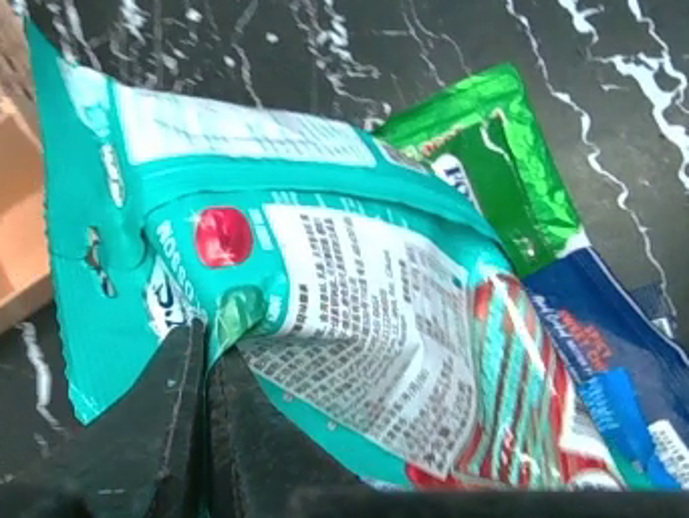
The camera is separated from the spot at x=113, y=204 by 0.16 metres.
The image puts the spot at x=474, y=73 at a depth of 0.42 metres.
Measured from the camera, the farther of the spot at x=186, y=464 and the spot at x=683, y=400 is the spot at x=683, y=400.
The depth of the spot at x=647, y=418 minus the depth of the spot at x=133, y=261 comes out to 0.18 metres.
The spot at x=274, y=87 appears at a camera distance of 0.43 metres.
